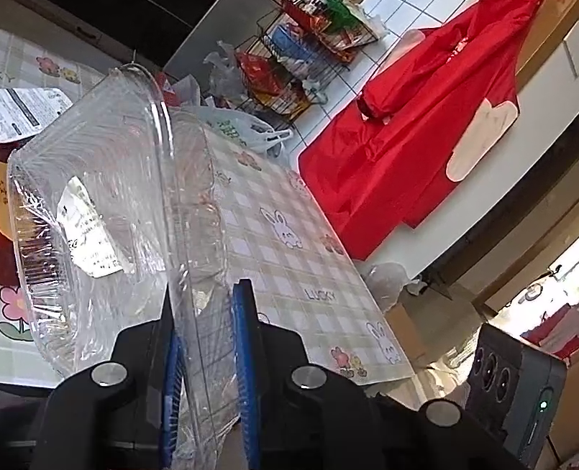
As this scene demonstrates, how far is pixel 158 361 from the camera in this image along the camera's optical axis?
0.087 m

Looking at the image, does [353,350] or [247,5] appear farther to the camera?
[247,5]

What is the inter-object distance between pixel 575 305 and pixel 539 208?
99.6cm

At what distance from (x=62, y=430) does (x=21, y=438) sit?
1.4cm

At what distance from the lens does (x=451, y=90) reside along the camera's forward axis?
3.440ft

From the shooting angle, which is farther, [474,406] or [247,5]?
[247,5]

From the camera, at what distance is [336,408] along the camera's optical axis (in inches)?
3.00

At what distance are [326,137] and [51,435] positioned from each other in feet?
4.551

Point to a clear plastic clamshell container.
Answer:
(95, 217)

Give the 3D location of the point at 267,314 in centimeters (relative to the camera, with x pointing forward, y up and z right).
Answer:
(58.3, -10.5, -2.7)

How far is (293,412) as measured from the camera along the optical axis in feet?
0.262

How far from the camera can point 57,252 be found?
174mm

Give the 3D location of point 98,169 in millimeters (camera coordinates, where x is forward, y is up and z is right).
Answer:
(151, 24, -70)

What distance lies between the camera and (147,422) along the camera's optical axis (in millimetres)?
73

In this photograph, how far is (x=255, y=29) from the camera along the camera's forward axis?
6.907ft

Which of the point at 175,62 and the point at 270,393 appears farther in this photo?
the point at 175,62

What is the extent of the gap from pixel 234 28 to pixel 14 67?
5.832 ft

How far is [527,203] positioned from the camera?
12.614 ft
